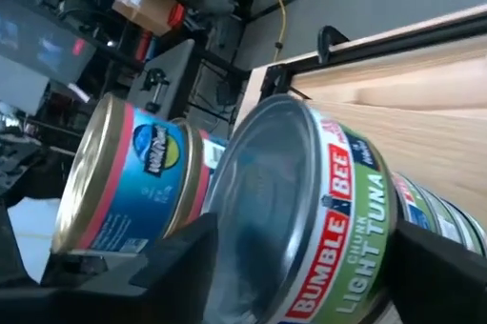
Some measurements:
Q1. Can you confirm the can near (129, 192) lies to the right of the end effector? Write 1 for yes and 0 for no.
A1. 0

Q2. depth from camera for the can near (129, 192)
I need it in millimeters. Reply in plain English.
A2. That's 140 mm.

